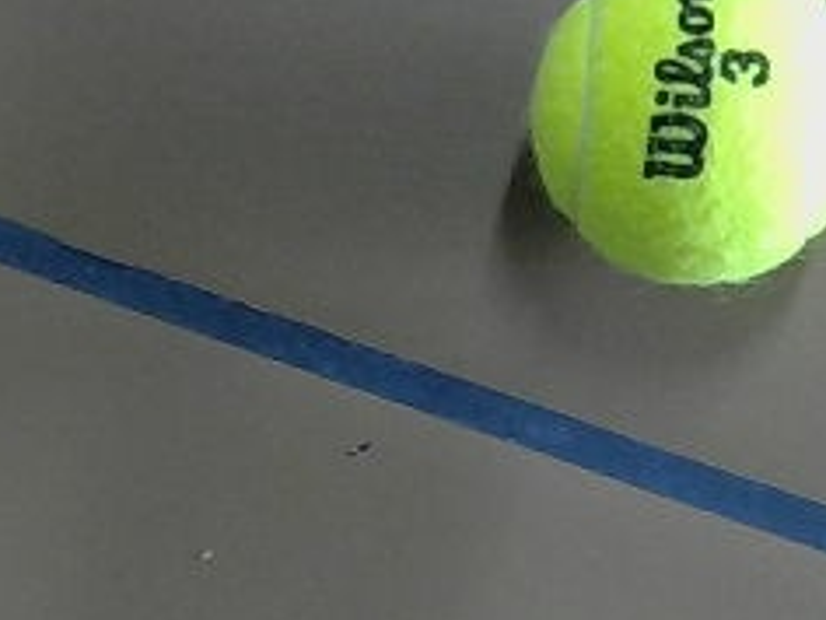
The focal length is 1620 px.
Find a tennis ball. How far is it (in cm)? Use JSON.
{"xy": [701, 85], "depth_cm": 29.9}
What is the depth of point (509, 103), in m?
0.363
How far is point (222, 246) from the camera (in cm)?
36.4
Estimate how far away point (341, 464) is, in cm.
36.4
